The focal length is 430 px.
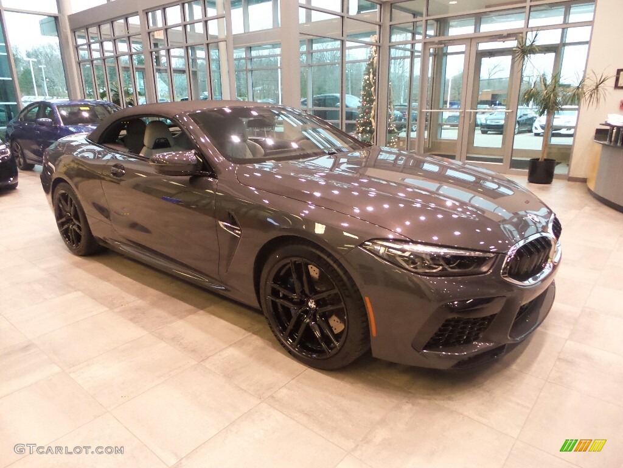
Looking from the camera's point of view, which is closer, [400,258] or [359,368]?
[400,258]

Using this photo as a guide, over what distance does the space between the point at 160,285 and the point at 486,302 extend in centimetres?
228

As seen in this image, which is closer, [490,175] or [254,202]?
[254,202]

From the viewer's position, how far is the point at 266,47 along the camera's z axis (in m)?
12.8

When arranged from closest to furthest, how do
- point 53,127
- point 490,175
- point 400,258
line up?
point 400,258 < point 490,175 < point 53,127

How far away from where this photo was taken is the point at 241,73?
14.3 m

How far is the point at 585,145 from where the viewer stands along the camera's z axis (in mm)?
7008

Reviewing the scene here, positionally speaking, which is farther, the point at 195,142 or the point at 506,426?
the point at 195,142

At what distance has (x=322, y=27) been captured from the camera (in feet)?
26.4

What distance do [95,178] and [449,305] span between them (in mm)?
2636

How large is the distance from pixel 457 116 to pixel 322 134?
6.60 m

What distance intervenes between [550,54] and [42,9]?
13055 millimetres

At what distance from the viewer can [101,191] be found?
3080 mm

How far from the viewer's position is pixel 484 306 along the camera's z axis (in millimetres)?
1675

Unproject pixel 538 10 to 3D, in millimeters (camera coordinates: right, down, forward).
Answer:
(3921, -3868, 7477)

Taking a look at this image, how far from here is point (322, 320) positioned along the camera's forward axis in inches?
78.4

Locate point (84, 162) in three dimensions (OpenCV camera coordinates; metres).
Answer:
(-1.70, -0.53, 3.23)

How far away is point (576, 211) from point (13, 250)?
606cm

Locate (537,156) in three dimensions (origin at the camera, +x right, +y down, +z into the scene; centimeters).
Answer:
(421, -143, 805)

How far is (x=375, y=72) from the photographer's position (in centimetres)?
951

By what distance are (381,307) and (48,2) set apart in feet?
49.0

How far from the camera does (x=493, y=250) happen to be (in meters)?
1.70

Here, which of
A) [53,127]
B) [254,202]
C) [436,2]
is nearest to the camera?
[254,202]
